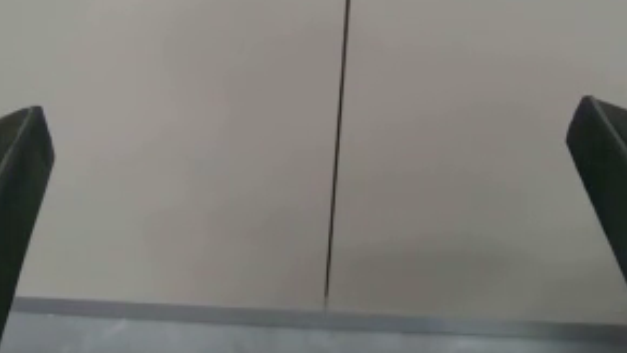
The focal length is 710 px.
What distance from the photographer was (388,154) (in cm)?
56.2

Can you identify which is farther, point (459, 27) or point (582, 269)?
point (582, 269)

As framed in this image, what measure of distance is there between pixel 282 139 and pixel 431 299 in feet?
0.828

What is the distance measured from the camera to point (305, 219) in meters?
0.618

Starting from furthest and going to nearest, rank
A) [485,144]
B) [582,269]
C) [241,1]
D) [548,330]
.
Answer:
[548,330] > [582,269] > [485,144] > [241,1]

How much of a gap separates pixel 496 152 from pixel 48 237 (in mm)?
405

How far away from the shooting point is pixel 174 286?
0.685 meters

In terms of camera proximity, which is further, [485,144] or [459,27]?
[485,144]

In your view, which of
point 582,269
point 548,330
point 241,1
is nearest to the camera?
point 241,1

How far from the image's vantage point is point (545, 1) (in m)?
0.466

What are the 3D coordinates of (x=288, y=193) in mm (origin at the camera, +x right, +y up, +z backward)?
(-22, -13, -594)

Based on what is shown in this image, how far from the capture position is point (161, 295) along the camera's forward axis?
694mm

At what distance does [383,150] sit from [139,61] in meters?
0.201

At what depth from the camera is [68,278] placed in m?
0.675

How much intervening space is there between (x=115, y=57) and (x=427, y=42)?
0.726 feet

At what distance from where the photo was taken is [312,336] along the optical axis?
2.623 ft

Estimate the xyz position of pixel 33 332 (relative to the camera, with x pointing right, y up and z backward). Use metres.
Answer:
(-0.323, -0.179, -0.788)

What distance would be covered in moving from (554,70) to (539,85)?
15 millimetres

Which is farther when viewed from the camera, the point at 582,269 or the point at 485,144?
the point at 582,269

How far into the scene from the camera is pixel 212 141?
21.75 inches

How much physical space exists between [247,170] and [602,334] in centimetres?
47.5

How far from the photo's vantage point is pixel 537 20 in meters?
0.477

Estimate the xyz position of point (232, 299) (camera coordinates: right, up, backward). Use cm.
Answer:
(-8.2, -12.2, -70.0)
